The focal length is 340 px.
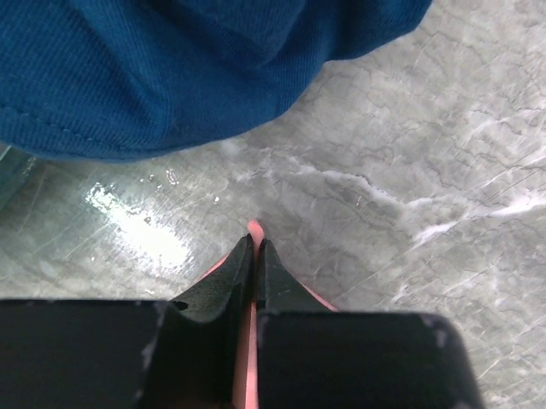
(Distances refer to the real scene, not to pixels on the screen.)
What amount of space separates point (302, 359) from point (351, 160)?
0.419 feet

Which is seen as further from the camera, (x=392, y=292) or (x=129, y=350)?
(x=392, y=292)

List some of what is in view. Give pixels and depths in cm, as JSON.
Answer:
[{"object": "blue t-shirt", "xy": [154, 69], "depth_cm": 5.9}]

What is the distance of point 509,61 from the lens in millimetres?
144

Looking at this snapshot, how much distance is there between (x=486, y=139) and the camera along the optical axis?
0.488 feet

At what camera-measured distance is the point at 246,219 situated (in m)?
0.15

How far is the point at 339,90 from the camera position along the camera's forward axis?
0.473 feet

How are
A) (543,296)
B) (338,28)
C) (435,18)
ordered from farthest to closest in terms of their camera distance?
(543,296)
(435,18)
(338,28)

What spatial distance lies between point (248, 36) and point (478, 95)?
0.13 m

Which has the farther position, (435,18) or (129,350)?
(435,18)

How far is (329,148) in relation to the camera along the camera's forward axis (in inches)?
5.83

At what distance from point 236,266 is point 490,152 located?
127 mm

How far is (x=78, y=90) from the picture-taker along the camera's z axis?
0.06 m

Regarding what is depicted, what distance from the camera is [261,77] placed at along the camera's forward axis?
89mm

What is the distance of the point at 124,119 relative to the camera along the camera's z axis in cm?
6.2

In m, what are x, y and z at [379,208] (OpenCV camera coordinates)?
(0.049, 0.001, 0.153)

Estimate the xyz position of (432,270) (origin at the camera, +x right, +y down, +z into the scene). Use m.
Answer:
(0.077, 0.030, 0.158)

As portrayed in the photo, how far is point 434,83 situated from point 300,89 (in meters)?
0.08
